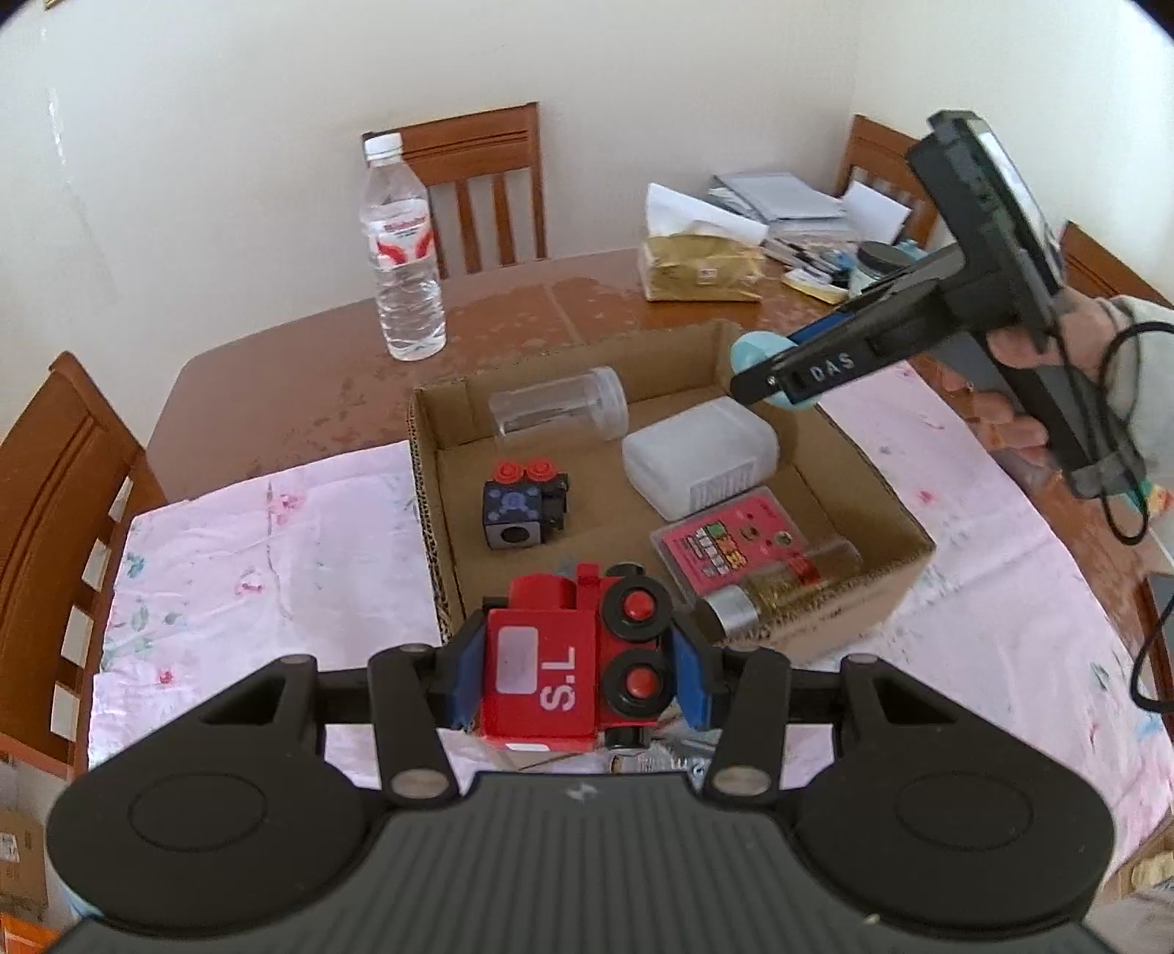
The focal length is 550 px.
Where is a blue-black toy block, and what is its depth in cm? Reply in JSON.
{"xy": [522, 507], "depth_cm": 32.1}
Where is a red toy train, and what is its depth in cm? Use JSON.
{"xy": [577, 676], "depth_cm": 12.6}
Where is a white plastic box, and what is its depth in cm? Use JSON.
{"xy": [701, 459], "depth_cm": 32.3}
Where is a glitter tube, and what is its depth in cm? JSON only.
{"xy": [786, 595], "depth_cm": 25.8}
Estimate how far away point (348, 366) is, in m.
0.513
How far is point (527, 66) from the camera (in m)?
0.933
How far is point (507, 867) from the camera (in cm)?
4.6
